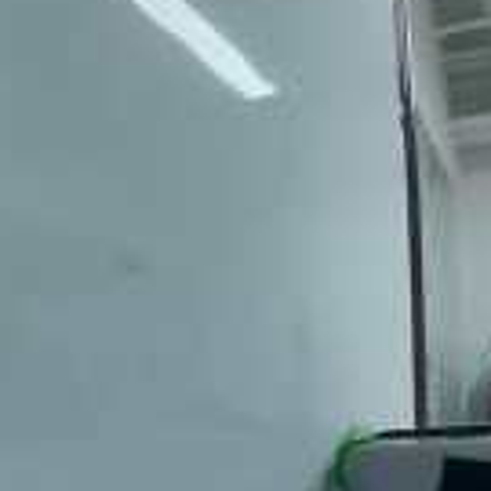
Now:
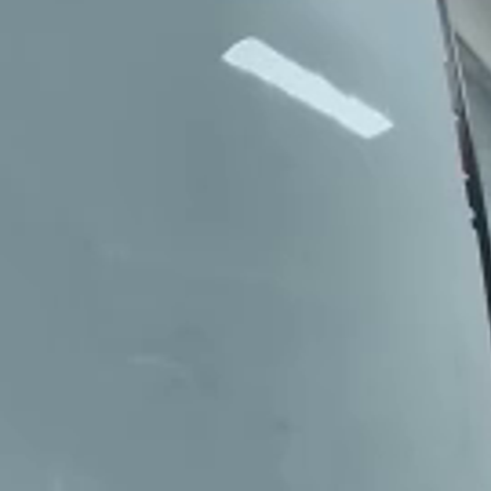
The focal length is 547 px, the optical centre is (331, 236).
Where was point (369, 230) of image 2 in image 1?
[297, 59]
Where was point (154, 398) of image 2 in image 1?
out of view
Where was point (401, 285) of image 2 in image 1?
[327, 153]
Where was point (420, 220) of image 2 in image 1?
[352, 87]
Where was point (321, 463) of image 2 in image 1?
[194, 381]
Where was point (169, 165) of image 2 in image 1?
out of view
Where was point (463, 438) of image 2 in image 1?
[375, 387]
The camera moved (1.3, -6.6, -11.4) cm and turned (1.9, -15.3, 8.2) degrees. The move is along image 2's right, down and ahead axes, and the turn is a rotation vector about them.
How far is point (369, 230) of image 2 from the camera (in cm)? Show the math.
Same point in image 1: (297, 59)
Lens distortion: small
Corrected for the turn = (297, 59) rotated by (-1.9, 15.3, -8.2) degrees = (420, 73)
Parallax in y = 73 - 230 = -157 px
Pixels from centre = 73 - 236 = -163 px
Depth = (focal length × move down - pixels from centre × move ahead) / parallax = (547 × (-6.6) - (-163) × (-11.4)) / (-157) = (-3610.2 - 1858.2) / (-157) = -5468.4 / (-157) = 34.8 cm
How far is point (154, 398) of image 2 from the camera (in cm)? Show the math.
Same point in image 1: out of view, so can't triangulate
Depth by eye ≈ 19.6 cm
